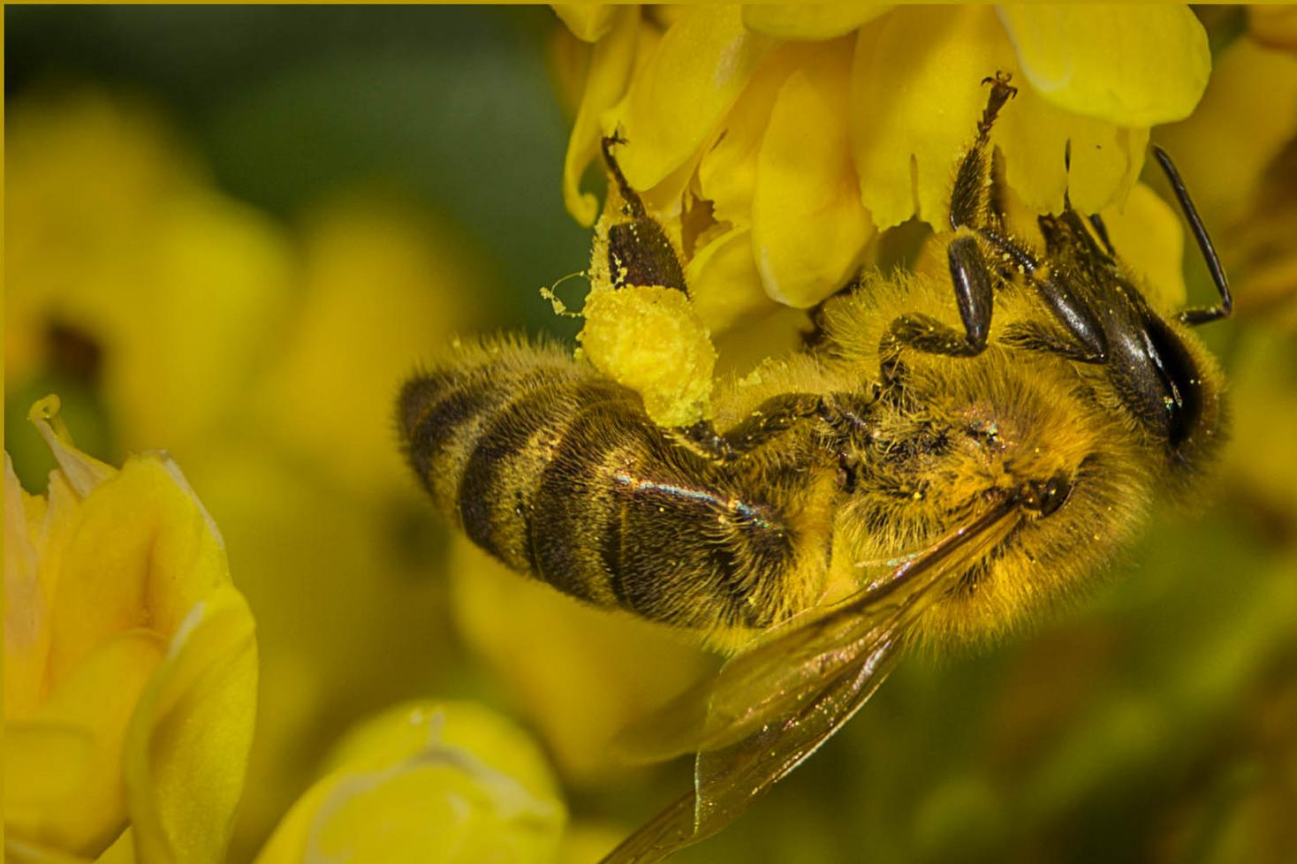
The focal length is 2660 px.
Tell me the distance between the camera and the yellow pollen clump at (653, 349). Roughly is fine.
roughly 4 cm
